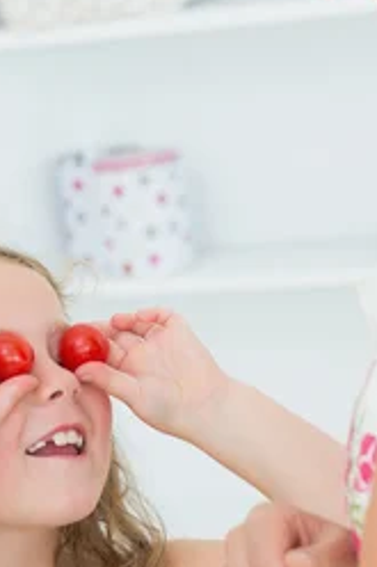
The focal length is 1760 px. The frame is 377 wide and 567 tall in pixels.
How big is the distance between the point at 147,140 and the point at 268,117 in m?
0.18

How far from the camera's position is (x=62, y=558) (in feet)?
5.15

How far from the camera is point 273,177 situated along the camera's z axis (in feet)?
8.12

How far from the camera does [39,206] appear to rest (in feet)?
8.08

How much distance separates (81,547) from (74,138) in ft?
3.45

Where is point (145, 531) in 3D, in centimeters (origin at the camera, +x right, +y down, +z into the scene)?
(-4, 23, 163)

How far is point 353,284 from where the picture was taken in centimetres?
227

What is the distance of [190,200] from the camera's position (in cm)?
250

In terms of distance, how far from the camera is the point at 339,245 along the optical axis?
7.92 feet

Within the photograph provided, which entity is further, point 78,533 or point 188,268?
point 188,268

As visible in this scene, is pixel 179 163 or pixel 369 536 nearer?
pixel 369 536

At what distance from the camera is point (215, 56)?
245cm

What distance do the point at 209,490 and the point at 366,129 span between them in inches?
22.0

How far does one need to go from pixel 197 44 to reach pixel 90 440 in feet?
3.71

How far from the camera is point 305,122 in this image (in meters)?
2.44

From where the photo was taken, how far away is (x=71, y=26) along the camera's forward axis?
2282mm

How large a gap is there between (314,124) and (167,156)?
209mm

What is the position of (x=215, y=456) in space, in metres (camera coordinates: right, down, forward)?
(0.02, 0.13, 1.31)

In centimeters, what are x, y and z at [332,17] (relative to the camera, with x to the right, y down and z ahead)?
(19, -35, 228)

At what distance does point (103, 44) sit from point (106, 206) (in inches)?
10.5

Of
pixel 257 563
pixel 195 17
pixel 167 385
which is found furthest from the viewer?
pixel 195 17

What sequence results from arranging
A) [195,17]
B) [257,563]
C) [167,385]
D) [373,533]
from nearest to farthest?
1. [373,533]
2. [257,563]
3. [167,385]
4. [195,17]
